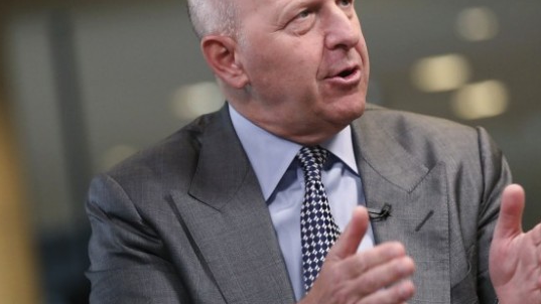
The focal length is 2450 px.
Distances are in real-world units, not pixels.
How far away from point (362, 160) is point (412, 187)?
145 mm

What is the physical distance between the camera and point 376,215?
471 centimetres

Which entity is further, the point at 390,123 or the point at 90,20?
the point at 90,20

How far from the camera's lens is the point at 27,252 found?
8880 millimetres

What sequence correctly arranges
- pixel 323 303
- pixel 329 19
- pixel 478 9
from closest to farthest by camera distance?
pixel 323 303
pixel 329 19
pixel 478 9

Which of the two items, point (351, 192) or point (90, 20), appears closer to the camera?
point (351, 192)

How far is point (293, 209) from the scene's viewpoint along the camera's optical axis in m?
4.81

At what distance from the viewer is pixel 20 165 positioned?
8.89 m

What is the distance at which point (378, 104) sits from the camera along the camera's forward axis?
8232 millimetres

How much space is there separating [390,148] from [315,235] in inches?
15.3

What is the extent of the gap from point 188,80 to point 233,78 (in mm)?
3657

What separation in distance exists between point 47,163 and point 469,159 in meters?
4.10

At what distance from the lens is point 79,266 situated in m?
8.80

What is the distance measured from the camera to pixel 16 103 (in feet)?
29.2

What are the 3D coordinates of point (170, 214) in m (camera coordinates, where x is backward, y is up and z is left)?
(-4.77, -0.12, 0.19)

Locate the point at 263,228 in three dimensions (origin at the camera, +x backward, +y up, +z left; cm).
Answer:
(-471, -15, 1)

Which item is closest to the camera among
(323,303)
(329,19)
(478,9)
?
(323,303)

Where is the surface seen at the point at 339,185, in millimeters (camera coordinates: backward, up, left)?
(-4893, -67, -136)

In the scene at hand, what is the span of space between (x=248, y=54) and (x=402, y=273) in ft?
4.04

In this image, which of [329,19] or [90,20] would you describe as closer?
[329,19]

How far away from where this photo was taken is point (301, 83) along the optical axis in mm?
4728

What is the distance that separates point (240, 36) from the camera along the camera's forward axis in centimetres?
489

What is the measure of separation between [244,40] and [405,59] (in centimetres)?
340
